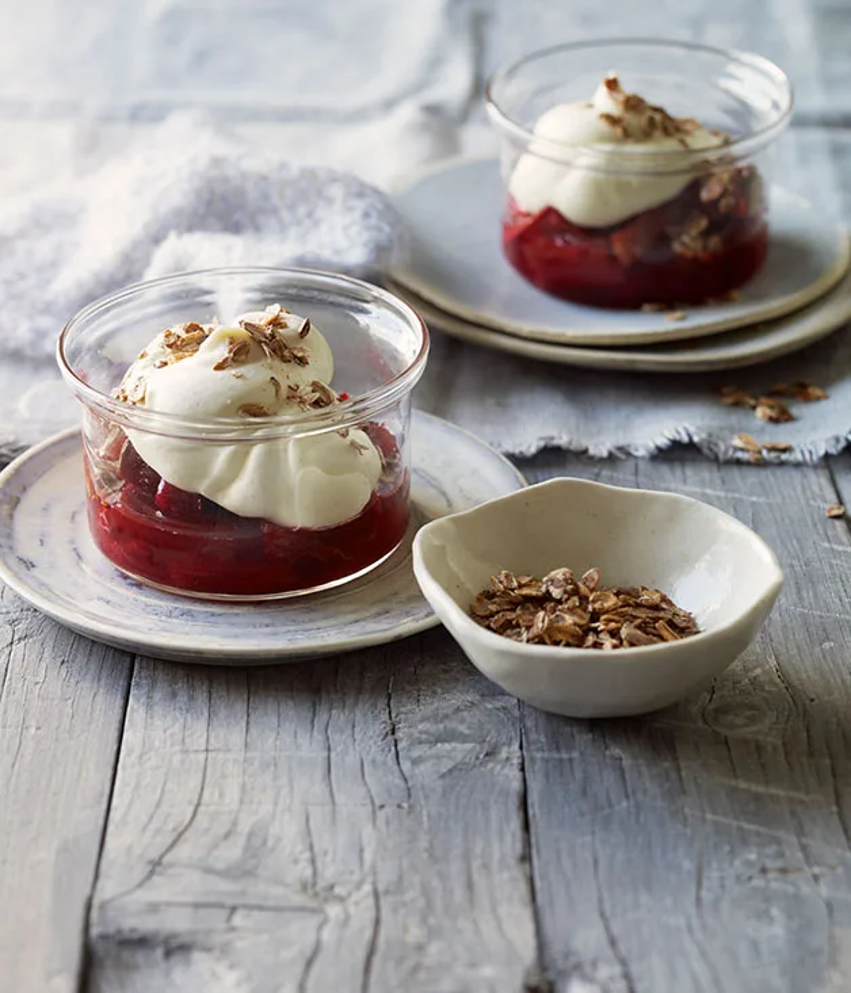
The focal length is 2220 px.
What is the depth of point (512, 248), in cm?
79.4
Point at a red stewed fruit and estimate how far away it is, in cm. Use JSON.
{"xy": [235, 541], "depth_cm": 59.9}
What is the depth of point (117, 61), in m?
1.04
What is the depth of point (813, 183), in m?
0.91
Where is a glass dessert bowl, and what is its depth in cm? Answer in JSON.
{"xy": [245, 428], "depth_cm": 58.7}
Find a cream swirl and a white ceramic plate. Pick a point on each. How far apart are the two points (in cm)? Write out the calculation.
Cream swirl: at (252, 393), depth ~ 59.5 cm
White ceramic plate: at (534, 313), depth ~ 77.0 cm
Difference across the image ~ 9.1 cm
Depth difference = 77.0 - 59.5 = 17.5 cm
Total distance = sqrt(difference across the image**2 + depth difference**2) = sqrt(9.1**2 + 17.5**2) = 19.7 cm
